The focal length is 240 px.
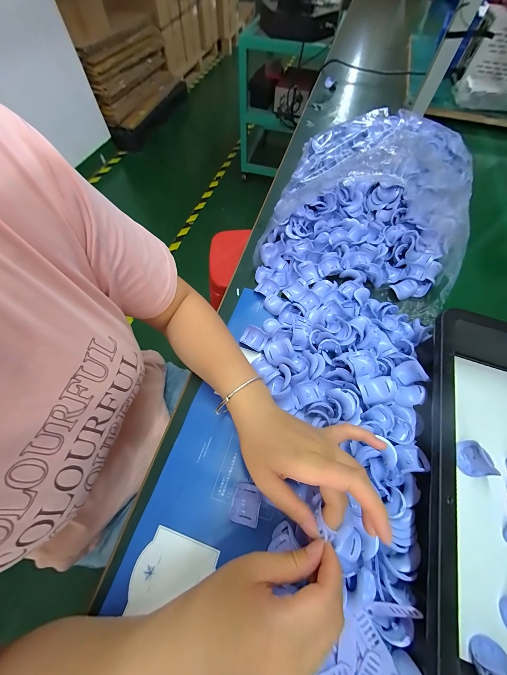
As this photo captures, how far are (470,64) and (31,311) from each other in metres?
1.259

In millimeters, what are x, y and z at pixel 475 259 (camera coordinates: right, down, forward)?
(850, -298, 913)

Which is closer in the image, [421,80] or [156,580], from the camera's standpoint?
[156,580]

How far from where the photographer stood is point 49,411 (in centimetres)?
18.6

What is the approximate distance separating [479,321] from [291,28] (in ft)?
5.527

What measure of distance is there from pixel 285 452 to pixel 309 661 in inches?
4.34

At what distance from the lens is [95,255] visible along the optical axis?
20.7 cm

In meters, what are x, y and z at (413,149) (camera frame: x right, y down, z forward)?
(0.284, -0.332, 0.422)

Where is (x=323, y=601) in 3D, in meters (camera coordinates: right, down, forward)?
(0.045, 0.170, 0.153)

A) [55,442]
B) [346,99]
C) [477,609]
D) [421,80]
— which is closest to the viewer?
[55,442]

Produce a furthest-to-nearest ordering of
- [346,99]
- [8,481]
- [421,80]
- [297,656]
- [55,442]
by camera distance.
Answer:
[346,99] → [421,80] → [55,442] → [8,481] → [297,656]

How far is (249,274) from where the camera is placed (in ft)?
1.384

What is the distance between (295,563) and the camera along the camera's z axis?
0.180m

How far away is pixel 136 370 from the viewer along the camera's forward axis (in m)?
0.258

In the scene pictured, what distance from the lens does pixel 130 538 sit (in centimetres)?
26.1

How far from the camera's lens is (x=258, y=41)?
1162 millimetres

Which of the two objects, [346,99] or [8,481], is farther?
[346,99]

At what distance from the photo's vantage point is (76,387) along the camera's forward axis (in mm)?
202

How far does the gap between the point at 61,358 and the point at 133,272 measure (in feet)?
0.349

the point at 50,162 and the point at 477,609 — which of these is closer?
the point at 50,162

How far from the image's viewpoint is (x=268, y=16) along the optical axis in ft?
3.911

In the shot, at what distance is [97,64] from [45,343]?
2.398 metres

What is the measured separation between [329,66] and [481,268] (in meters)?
0.935
